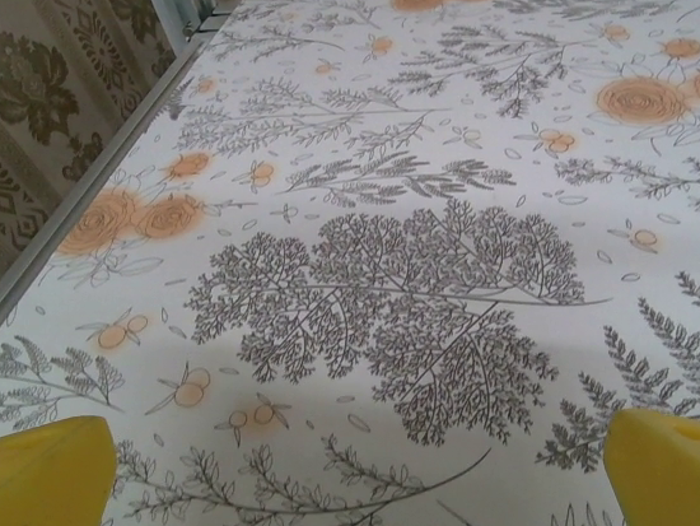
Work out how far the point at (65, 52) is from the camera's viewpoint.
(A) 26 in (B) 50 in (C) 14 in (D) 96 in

C

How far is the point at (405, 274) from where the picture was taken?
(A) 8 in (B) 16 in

A

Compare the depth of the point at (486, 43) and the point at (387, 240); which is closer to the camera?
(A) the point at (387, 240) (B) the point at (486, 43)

A

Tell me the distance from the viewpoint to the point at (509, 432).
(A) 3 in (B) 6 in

B

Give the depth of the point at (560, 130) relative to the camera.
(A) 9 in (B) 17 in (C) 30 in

A

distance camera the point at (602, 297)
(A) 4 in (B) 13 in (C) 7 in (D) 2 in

C

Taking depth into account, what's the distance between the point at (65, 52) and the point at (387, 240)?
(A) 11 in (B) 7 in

A

